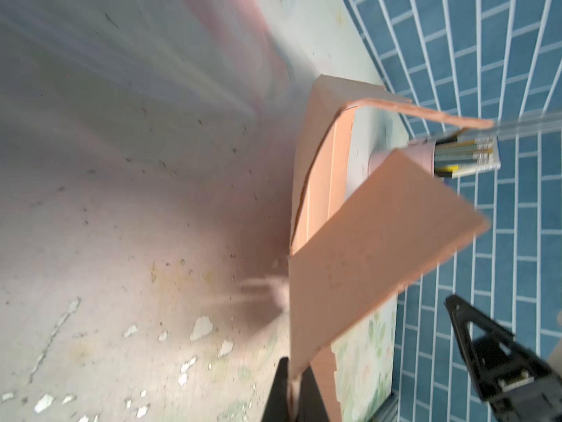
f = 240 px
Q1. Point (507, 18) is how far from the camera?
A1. 406 millimetres

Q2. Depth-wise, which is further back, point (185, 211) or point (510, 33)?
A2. Point (510, 33)

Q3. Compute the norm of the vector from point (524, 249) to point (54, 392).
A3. 878 millimetres

